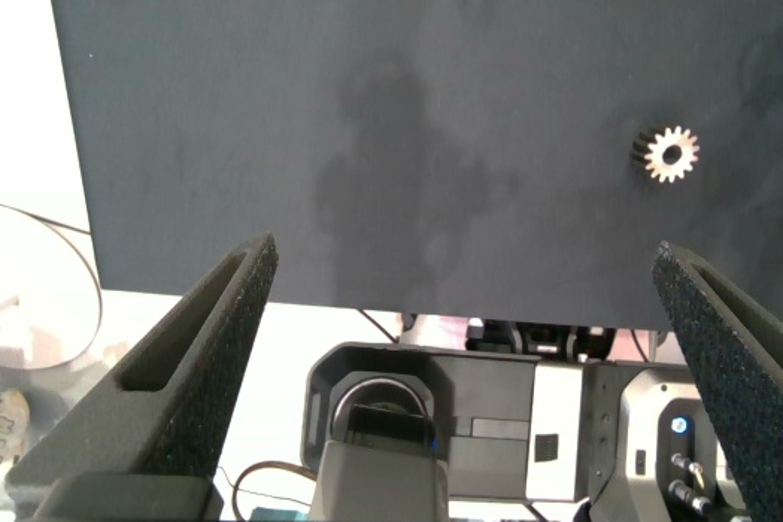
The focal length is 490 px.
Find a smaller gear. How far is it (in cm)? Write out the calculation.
Location: (665, 146)
Opposite edges: (665, 129), (665, 181)
Size in the image = 181 - 129 = 52 px
True size ~ 3.9 cm
Distance from the camera = focal length * true size / size in the image = 490 * 3.9 / 52 = 36.8 cm
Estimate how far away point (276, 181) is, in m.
0.383
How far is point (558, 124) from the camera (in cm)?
37.6
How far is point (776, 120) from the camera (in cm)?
38.2
